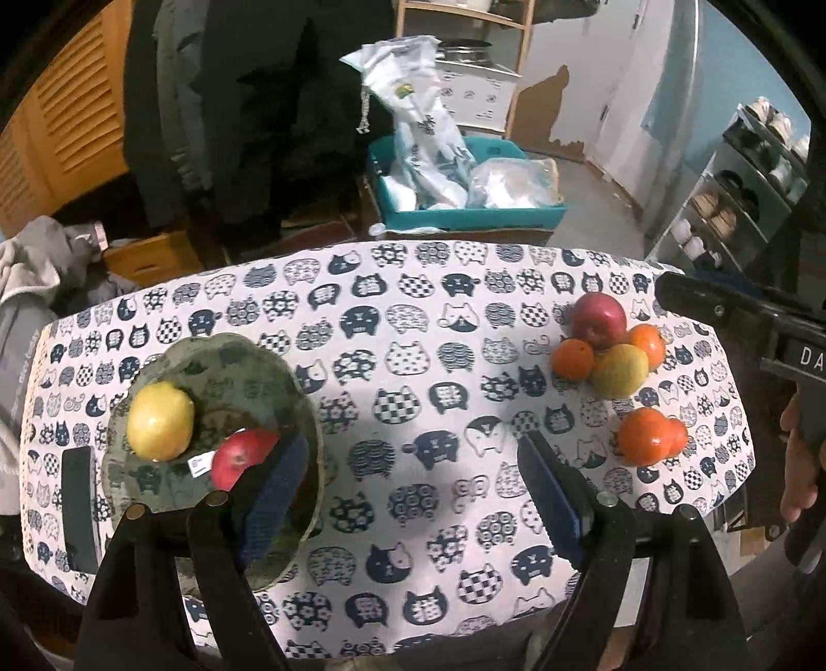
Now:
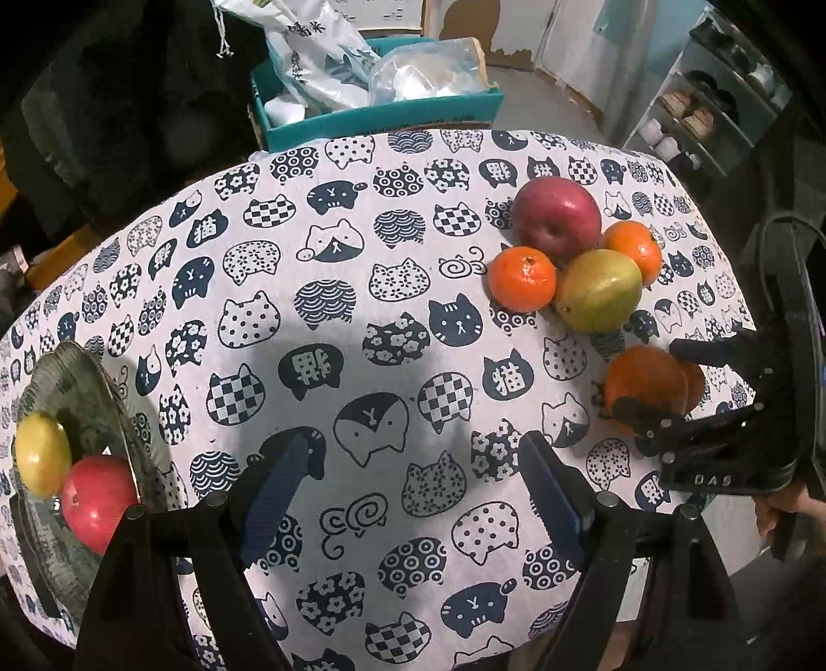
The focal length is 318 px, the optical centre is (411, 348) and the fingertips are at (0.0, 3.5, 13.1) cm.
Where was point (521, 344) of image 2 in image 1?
[568, 401]
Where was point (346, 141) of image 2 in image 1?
[468, 244]
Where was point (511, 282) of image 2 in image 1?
[566, 362]
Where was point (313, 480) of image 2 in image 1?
[450, 462]
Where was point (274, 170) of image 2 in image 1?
[418, 254]
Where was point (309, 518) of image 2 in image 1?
[446, 485]
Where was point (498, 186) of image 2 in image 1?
[561, 293]
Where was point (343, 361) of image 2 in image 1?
[468, 395]
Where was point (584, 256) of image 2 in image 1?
[613, 348]
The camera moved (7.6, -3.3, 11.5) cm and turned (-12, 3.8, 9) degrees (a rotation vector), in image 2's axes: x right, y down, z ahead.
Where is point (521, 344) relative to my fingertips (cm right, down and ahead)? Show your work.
Same point in image 1: (568, 401)
Lens distortion: too large to triangulate
Depth by eye: about 21.8 cm
Right of the camera: about 7.9 cm
Down from the camera: about -0.3 cm
Offset = (right, down, depth) - fingertips = (7.9, -0.3, 21.8) - (0.0, 3.5, 13.1) = (7.9, -3.8, 8.7) cm
Between the fingers? no
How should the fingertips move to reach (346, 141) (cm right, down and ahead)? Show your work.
Same point in image 1: (468, 244)
Lens distortion: too large to triangulate
Depth by eye: about 22.6 cm
Right of the camera: about -5.6 cm
Down from the camera: about -17.8 cm
Offset = (right, down, depth) - fingertips = (-5.6, -17.8, 22.6) - (0.0, 3.5, 13.1) = (-5.6, -21.3, 9.5) cm
Between the fingers? no
